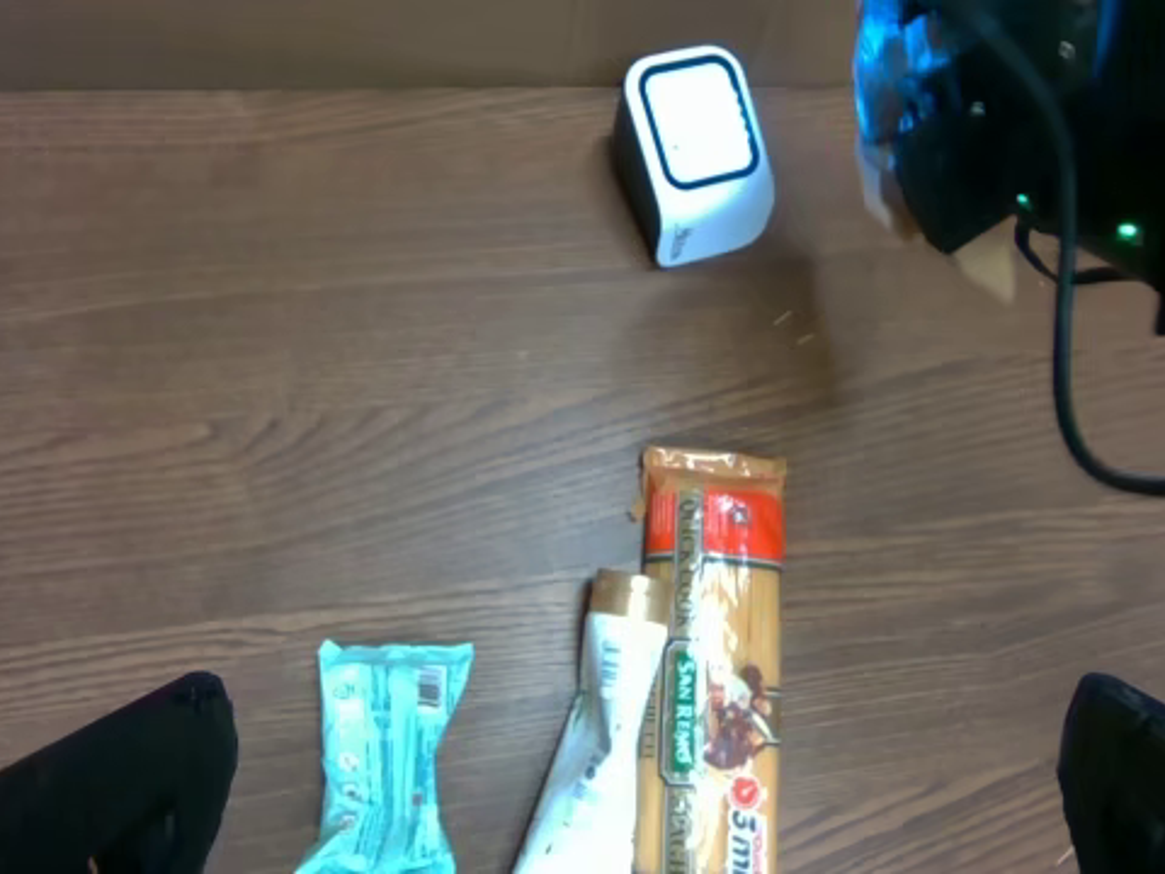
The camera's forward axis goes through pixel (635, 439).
Give the package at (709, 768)'s coordinates in the camera frame, in inches, with axes x right, y down, z forward.

(1.7, 7.4, 17.6)

What are the camera-frame x, y, z coordinates of the white cube-shaped scanner, in inches? The axes are x right, y down, z forward.

(1.6, -7.2, 20.9)

